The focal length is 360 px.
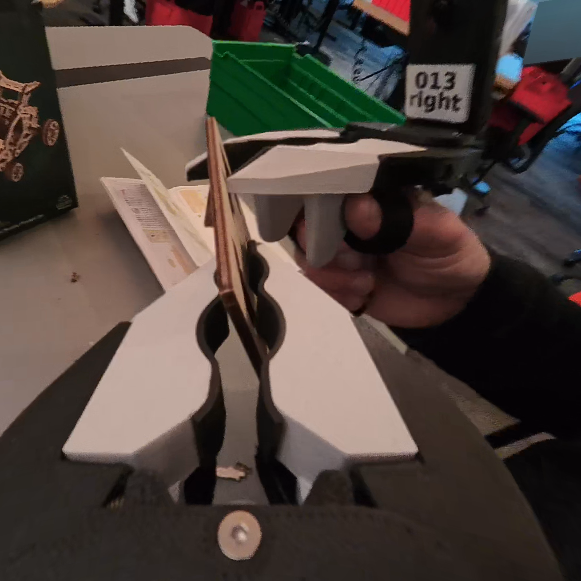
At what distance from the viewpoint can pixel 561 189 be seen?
12.673 feet

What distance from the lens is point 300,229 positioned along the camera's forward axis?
0.23 metres

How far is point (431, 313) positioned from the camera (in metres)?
0.25

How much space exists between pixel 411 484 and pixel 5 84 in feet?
1.10

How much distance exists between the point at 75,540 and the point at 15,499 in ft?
0.05

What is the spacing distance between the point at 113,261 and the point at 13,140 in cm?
12.3

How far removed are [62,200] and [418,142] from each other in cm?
30.5

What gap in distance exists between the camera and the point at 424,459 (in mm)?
67

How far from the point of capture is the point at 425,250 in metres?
0.21

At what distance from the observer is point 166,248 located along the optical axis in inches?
12.74

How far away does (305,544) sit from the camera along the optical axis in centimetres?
4.9

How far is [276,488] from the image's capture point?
0.26 m

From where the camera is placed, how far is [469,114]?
216 mm

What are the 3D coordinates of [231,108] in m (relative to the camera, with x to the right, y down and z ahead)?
(-0.096, -0.285, 0.543)

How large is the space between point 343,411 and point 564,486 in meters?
0.23

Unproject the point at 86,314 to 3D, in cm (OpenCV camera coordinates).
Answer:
(-17.0, 1.9, 27.5)

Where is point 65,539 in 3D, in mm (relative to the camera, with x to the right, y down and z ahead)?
(-31, 34, 45)
